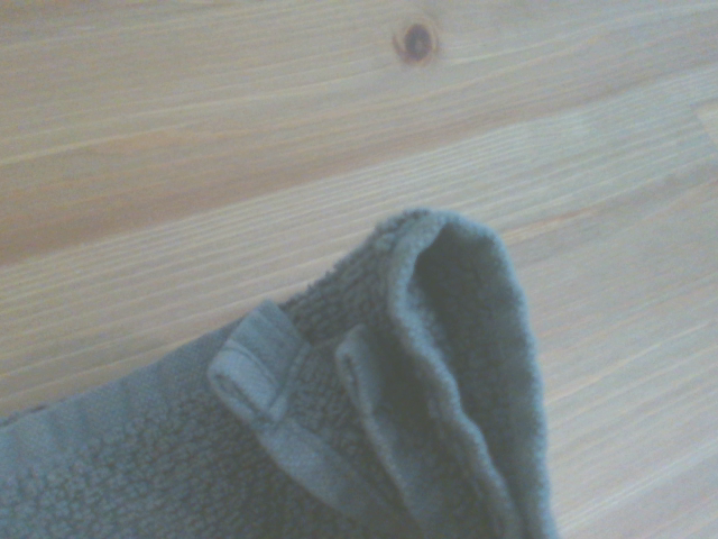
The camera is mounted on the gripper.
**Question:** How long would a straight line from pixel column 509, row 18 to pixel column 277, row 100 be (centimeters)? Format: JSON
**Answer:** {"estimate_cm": 9.3}

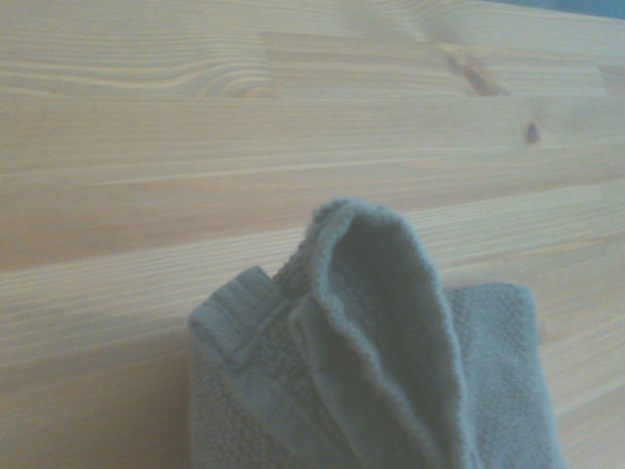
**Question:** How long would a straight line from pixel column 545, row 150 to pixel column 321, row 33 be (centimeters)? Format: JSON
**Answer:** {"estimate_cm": 20.4}

